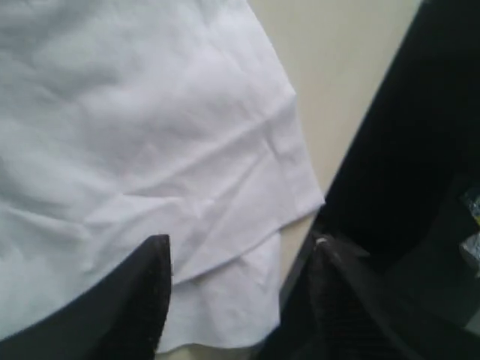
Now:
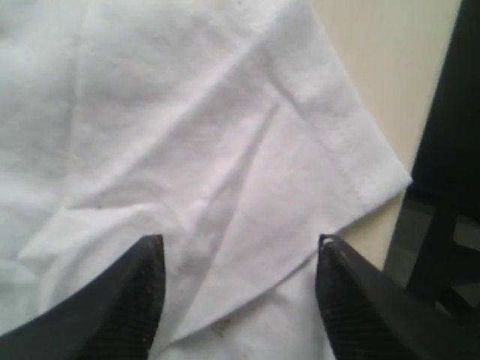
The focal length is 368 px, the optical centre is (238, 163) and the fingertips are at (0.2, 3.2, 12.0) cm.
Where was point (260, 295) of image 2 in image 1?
[231, 259]
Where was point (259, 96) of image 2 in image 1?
[258, 146]
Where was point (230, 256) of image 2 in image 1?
[219, 235]
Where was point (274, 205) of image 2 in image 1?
[251, 207]
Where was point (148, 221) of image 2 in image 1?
[175, 208]
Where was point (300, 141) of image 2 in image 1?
[273, 173]
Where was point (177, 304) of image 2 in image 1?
[180, 260]
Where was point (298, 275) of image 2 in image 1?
[255, 250]
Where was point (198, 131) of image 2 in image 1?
[219, 159]
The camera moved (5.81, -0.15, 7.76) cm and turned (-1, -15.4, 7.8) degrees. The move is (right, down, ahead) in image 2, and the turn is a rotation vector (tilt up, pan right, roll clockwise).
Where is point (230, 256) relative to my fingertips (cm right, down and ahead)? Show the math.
Same point in image 1: (219, 235)
Lens distortion: small
With the camera's turn undone = (219, 235) rotated by (1, 15.4, -7.8) degrees = (329, 225)
Shift in x = 329 - 230 = 99 px
Pixels from centre = 329 - 238 = 91 px
Depth = (focal length · move right - pixels from centre · move ahead) / shift = (368 · 5.81 - 91 · 7.76) / 99 = (2138.08 - 706.16) / 99 = 1431.92 / 99 = 14.5 cm
Right of the camera = (x - centre x) · depth / focal length = (230 - 238) · 14.5 / 368 = -0.3 cm
Down from the camera = (y - centre y) · depth / focal length = (256 - 163) · 14.5 / 368 = 3.7 cm
Offset = (right, down, depth) - fingertips = (-0.3, 3.7, 14.5) - (0.2, 3.2, 12.0) = (-0.5, 0.5, 2.5) cm
If I closed now, would that point be between the fingertips? no
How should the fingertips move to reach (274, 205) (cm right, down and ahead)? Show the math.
Same point in image 1: (251, 207)
Lens distortion: small
With the camera's turn undone = (251, 207) rotated by (1, 15.4, -7.8) degrees = (359, 193)
Shift in x = 359 - 274 = 85 px
Pixels from centre = 359 - 238 = 121 px
Depth = (focal length · move right - pixels from centre · move ahead) / shift = (368 · 5.81 - 121 · 7.76) / 85 = (2138.08 - 938.96) / 85 = 1199.12 / 85 = 14.1 cm
Right of the camera = (x - centre x) · depth / focal length = (274 - 238) · 14.1 / 368 = 1.4 cm
Down from the camera = (y - centre y) · depth / focal length = (205 - 163) · 14.1 / 368 = 1.6 cm
Offset = (right, down, depth) - fingertips = (1.4, 1.6, 14.1) - (0.2, 3.2, 12.0) = (1.2, -1.6, 2.1) cm
If I closed now, would that point be between the fingertips? no
